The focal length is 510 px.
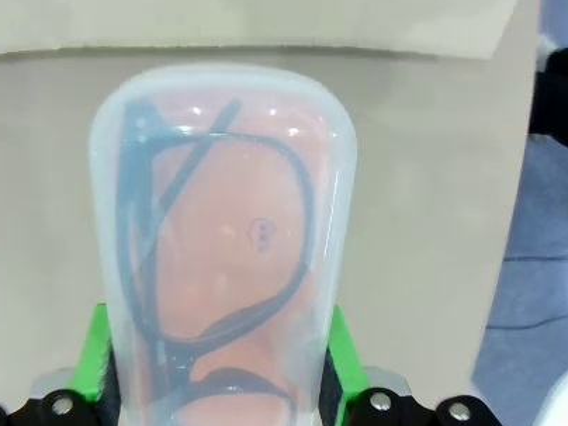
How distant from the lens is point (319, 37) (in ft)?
0.819

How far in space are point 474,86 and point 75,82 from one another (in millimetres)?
249

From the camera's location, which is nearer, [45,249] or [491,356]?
[45,249]

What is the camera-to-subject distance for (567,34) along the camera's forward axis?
4.327 ft

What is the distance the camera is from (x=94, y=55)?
10.18 inches

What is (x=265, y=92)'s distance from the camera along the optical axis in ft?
0.343

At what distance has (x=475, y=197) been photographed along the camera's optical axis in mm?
346

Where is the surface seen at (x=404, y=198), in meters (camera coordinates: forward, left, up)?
(0.334, -0.081, 0.009)

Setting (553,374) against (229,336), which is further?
(553,374)

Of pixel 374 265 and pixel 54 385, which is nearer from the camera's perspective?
pixel 54 385

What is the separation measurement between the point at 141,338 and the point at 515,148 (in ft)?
1.011

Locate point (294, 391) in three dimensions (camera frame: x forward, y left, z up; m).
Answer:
(0.128, -0.003, -0.047)

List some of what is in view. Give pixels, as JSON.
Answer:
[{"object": "clear pinkish case", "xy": [222, 210]}]

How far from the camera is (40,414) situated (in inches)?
3.61

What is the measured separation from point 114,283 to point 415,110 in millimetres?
246

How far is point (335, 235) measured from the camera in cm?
11.8

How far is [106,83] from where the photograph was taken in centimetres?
26.6

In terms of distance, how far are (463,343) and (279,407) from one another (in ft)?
1.041
